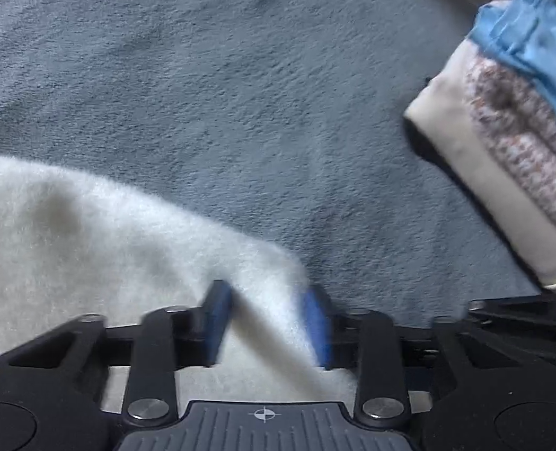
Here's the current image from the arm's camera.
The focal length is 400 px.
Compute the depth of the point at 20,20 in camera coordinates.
It's about 20.6 centimetres away.
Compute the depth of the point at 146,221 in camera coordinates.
It's about 16.3 centimetres away.
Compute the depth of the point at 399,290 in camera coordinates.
It's about 23.7 centimetres away.
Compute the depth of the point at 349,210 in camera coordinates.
It's about 24.6 centimetres away.
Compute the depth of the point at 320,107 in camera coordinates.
It's about 27.3 centimetres away.
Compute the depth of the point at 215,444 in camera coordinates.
It's about 5.4 centimetres away.
